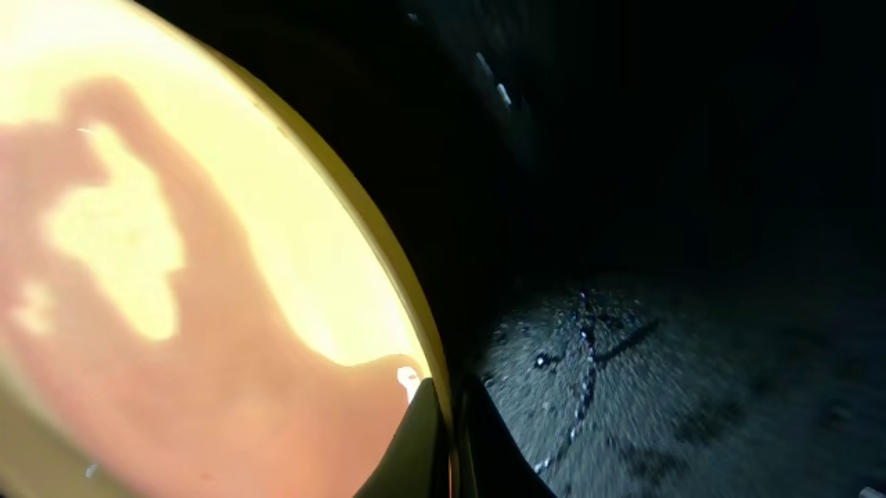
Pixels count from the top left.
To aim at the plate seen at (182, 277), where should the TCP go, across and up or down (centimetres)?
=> 7.2 to the left, then 1.2 up
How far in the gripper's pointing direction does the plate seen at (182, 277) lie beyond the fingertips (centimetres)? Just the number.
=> 3.7
